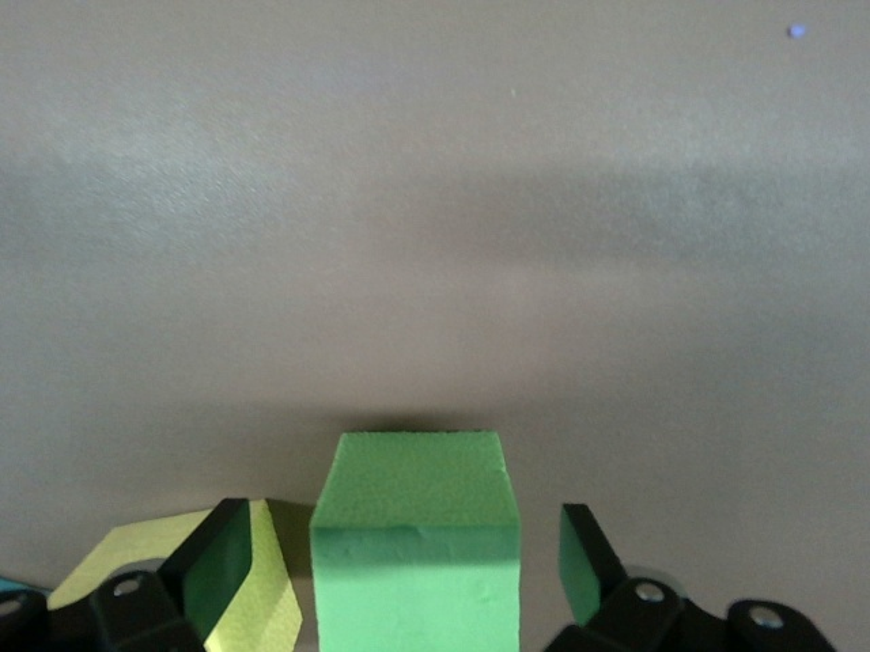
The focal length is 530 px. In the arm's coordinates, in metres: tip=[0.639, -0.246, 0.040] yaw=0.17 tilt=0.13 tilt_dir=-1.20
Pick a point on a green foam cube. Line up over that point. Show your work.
Green foam cube: at (415, 522)
Spot straight below the gripper: (406, 530)
Offset right in the picture ≈ 0.004 m
Offset up in the picture ≈ 0.010 m
Picture right, in the arm's axes = (cos(yaw), sin(yaw)) = (cos(0.17), sin(0.17)) = (0.986, 0.169)
Picture up, in the arm's axes = (-sin(yaw), cos(yaw)) = (-0.169, 0.986)
Move = offset right × picture right + offset up × picture up = 0.004 × (0.986, 0.169) + 0.010 × (-0.169, 0.986) = (0.002, 0.011) m
Goal = tip + move = (0.639, -0.246) + (0.002, 0.011) = (0.641, -0.235) m
Distance to move = √(0.002² + 0.011²) = 0.011 m
Lined up already (within 0.02 m)? 0.011 < 0.02, so yes
